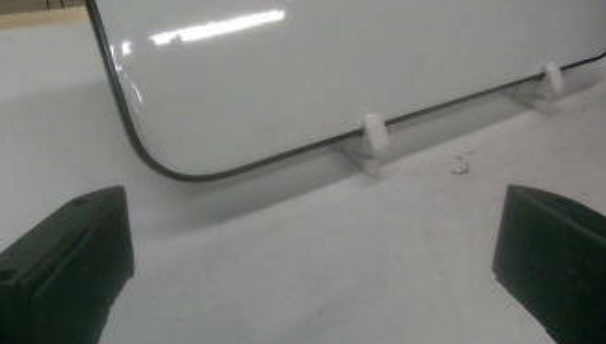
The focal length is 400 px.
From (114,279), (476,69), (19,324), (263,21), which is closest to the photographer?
(19,324)

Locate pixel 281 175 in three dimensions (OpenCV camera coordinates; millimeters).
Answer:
(-13, 2, 230)

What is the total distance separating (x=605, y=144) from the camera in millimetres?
297

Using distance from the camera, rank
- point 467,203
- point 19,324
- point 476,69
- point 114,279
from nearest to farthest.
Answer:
point 19,324
point 114,279
point 467,203
point 476,69

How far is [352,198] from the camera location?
0.739 feet

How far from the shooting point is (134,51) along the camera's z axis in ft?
0.561

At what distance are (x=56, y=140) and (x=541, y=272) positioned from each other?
246 millimetres

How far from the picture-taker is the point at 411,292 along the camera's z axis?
18.4 cm

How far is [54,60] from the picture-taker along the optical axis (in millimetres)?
292

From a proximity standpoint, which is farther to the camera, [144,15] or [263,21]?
[263,21]

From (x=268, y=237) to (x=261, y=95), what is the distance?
2.74 inches

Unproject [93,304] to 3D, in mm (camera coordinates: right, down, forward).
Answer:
(-39, 24, 71)

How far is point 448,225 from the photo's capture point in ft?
0.717

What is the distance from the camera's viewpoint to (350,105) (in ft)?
0.732

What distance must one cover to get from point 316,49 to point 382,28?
0.046 metres

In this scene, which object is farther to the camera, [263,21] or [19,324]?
[263,21]

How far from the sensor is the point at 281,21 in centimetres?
20.4

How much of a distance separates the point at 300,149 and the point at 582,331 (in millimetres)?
149

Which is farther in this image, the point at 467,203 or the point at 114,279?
the point at 467,203

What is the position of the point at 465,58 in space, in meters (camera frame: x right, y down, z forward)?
(0.103, -0.072, 0.265)

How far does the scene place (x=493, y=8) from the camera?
0.913 feet

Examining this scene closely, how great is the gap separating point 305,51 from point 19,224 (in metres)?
0.165

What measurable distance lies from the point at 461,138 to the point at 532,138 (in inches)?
2.09
